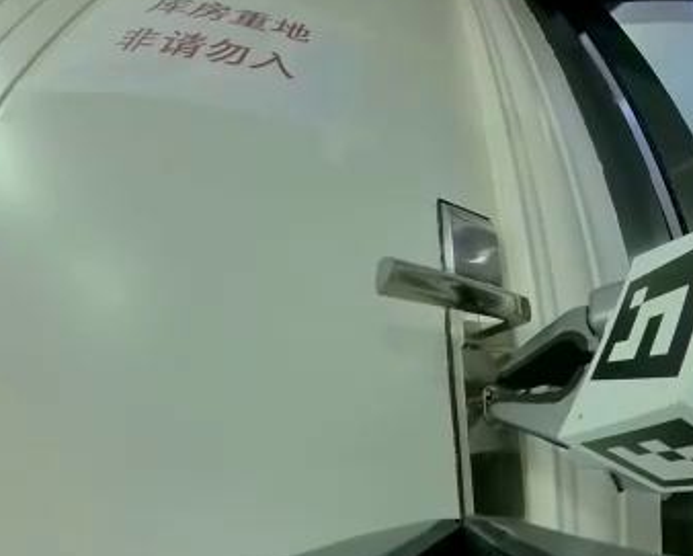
[INFO] depth reading for point column 646, row 197: 428 mm
[INFO] nearest to cam (point column 476, row 152|point column 673, row 298): point column 673, row 298
[INFO] camera depth of point column 493, row 169: 367 mm
[INFO] measured depth of point column 331, row 378: 210 mm
[INFO] point column 568, row 526 z-depth: 169 mm
[INFO] point column 476, row 152 ↔ point column 646, row 197 distance: 397 mm
[INFO] distance between point column 331, row 378 and point column 568, row 526: 259 mm
[INFO] point column 493, row 169 / point column 673, row 298 distance: 344 mm
